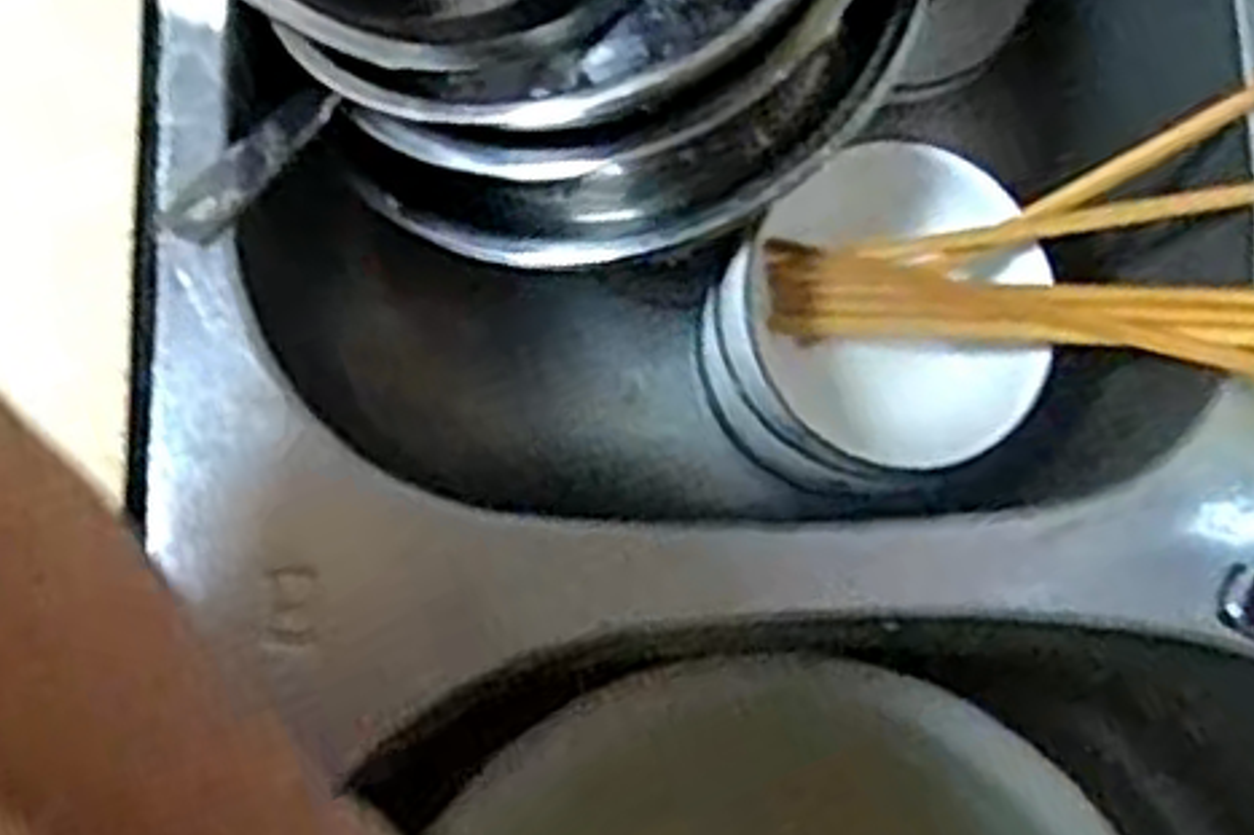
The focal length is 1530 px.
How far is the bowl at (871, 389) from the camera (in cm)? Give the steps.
Edge pixels: (700, 356), (1055, 358)
Physical size ≈ 12.6 cm
Size in pixels = √((1055 - 700)² + (358 - 356)²) = 355 px
Distance = focal length × physical size / size in pixels = 1530 × 12.6 / 355 = 54.3 cm
